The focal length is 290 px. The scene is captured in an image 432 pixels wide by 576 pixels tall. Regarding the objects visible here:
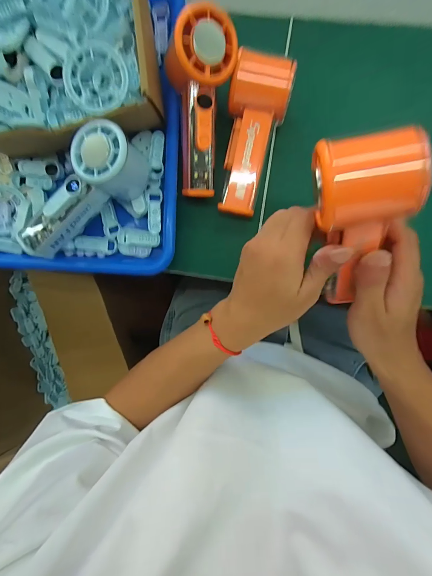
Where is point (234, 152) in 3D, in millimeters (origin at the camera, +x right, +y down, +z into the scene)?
(19, -140, 295)

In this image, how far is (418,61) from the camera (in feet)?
0.99

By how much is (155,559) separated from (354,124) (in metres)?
0.44

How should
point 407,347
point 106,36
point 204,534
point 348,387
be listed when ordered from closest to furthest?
1. point 204,534
2. point 407,347
3. point 106,36
4. point 348,387

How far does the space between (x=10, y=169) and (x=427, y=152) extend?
402mm

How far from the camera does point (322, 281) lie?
22.4 centimetres

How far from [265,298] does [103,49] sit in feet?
0.86

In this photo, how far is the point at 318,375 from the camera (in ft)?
1.21

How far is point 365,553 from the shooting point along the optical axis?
17.4 centimetres

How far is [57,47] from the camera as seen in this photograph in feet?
0.84

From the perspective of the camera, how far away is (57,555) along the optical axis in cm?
15.6

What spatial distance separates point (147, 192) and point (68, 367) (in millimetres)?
445

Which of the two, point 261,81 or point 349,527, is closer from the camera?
point 349,527

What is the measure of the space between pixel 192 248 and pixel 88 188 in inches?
4.92

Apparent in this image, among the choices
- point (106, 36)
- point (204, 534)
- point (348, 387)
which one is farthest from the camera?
point (348, 387)

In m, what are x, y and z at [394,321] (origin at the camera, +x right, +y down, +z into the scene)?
(0.138, 0.026, 0.222)

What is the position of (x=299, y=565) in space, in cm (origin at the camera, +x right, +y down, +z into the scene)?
(4.7, 15.7, 16.3)

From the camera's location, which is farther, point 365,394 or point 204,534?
point 365,394

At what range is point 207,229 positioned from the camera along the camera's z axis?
33.9 cm

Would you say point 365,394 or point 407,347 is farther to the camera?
point 365,394

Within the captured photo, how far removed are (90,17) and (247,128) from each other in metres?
0.17

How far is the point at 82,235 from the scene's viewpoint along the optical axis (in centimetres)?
33.6

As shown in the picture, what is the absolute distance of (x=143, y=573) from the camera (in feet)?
0.49
